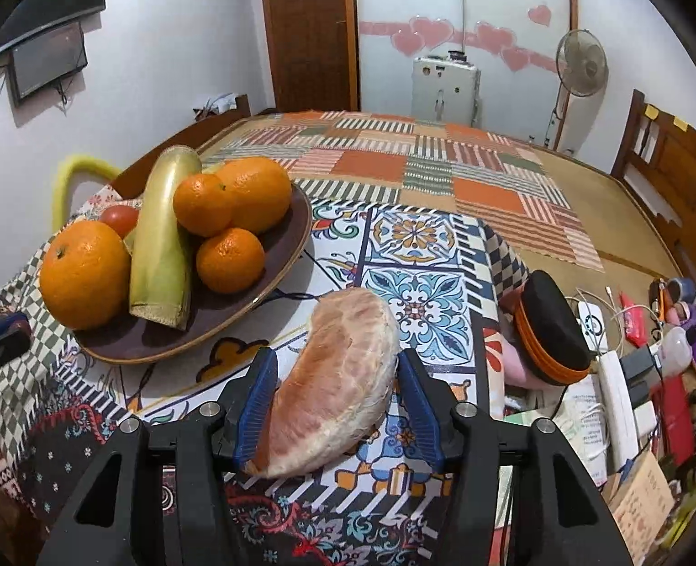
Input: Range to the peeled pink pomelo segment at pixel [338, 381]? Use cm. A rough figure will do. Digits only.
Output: 10
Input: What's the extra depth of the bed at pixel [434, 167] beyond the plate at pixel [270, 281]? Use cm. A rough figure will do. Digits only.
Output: 55
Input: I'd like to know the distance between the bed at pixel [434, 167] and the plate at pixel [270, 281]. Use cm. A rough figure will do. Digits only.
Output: 69
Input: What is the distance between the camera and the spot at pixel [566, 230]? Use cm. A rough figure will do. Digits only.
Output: 52
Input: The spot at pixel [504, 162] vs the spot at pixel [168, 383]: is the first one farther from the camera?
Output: Yep
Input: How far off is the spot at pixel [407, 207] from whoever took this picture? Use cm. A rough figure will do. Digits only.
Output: 22
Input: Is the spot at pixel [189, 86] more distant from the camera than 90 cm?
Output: Yep
